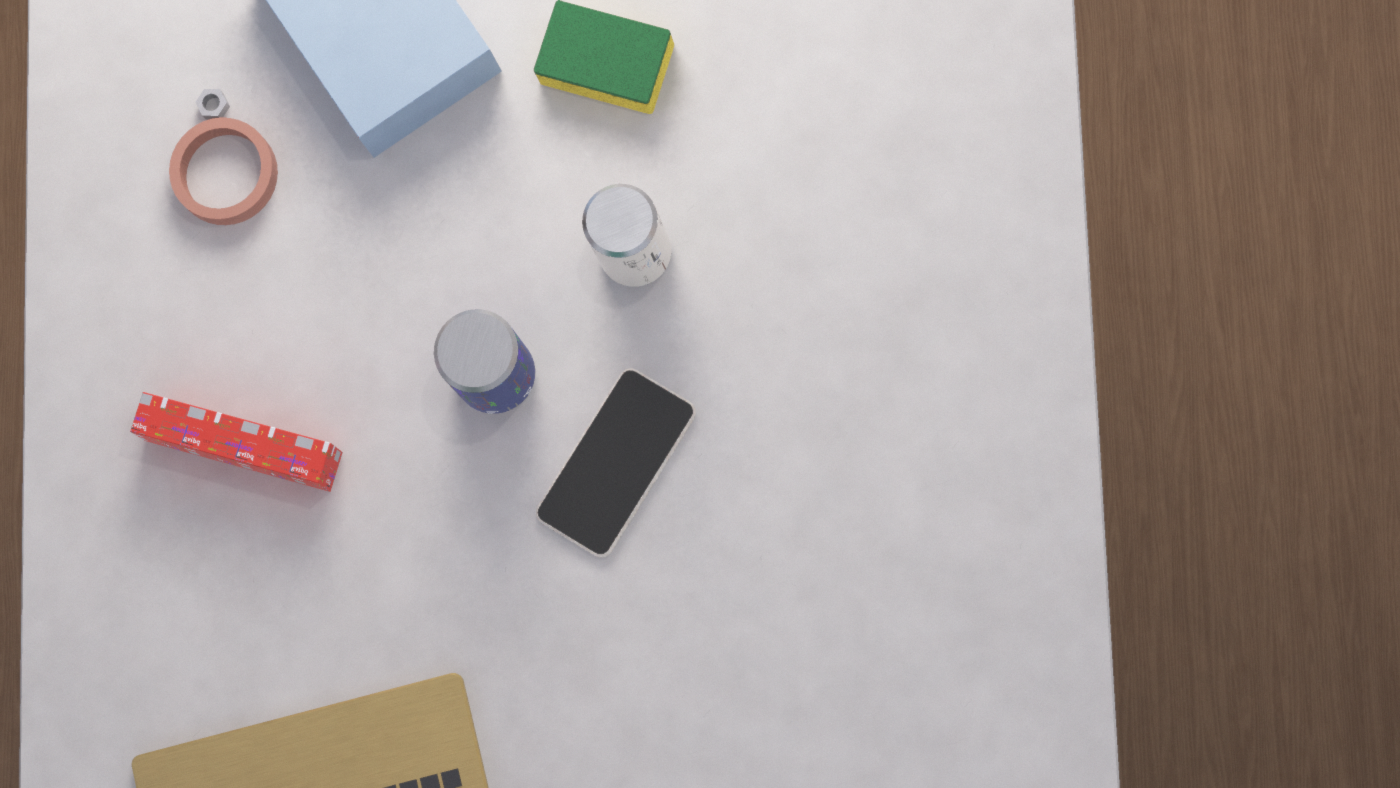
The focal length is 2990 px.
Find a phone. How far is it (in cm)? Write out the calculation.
Position in the image: (615, 462)
Edge pixels: (568, 539), (663, 386)
Apparent size = sqrt((663 - 568)^2 + (539 - 386)^2) = 180 px
Real size: about 16.1 cm
Depth = focal length * real size / apparent size = 2990 * 16.1 / 180 = 267.4 cm
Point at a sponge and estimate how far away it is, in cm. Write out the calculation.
Position in the image: (604, 57)
Edge pixels: (543, 40), (665, 73)
Apparent size = sqrt((665 - 543)^2 + (73 - 40)^2) = 126 px
Real size: about 11.6 cm
Depth = focal length * real size / apparent size = 2990 * 11.6 / 126 = 275.3 cm
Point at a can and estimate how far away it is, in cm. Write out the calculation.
Position in the image: (627, 235)
Edge pixels: (594, 251), (660, 218)
Apparent size = sqrt((660 - 594)^2 + (251 - 218)^2) = 74 px
Real size: about 6.4 cm
Depth = focal length * real size / apparent size = 2990 * 6.4 / 74 = 258.6 cm
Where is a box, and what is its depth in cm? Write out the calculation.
Position in the image: (236, 441)
Edge pixels: (136, 413), (336, 469)
Apparent size = sqrt((336 - 136)^2 + (469 - 413)^2) = 208 px
Real size: about 18.7 cm
Depth = focal length * real size / apparent size = 2990 * 18.7 / 208 = 268.8 cm
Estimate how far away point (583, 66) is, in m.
2.699
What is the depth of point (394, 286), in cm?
271.8
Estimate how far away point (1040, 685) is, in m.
2.596
